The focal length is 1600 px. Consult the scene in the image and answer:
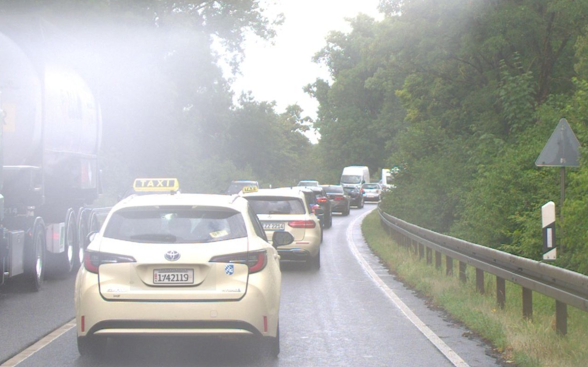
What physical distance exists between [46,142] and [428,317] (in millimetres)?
6918

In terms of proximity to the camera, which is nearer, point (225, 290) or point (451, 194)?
point (225, 290)

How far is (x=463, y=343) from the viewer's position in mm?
15692

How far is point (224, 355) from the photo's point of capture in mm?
12815

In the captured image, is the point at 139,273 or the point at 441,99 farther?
the point at 441,99

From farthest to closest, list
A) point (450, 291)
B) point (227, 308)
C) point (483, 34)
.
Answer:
point (483, 34) → point (450, 291) → point (227, 308)

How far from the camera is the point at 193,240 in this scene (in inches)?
530

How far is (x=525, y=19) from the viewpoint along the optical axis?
42331 millimetres

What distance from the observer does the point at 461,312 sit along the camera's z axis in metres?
18.8

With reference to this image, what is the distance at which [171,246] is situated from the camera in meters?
12.8

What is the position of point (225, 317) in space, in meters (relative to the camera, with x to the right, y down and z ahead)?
(-0.55, 1.06, 12.73)

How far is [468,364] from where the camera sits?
1373 cm

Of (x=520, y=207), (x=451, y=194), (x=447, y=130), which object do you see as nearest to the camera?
(x=520, y=207)

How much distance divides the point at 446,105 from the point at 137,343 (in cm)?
6001

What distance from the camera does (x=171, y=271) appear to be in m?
12.8

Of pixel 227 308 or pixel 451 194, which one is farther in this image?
pixel 451 194

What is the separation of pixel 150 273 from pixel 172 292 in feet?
0.75

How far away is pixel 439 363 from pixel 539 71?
33.3 metres

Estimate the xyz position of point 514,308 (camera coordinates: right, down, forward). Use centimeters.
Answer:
(259, 146, 1885)

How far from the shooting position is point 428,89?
233 feet

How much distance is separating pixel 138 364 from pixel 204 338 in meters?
0.66

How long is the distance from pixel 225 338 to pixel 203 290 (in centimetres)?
43

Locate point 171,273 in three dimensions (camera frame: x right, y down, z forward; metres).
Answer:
(-0.98, 0.72, 12.80)
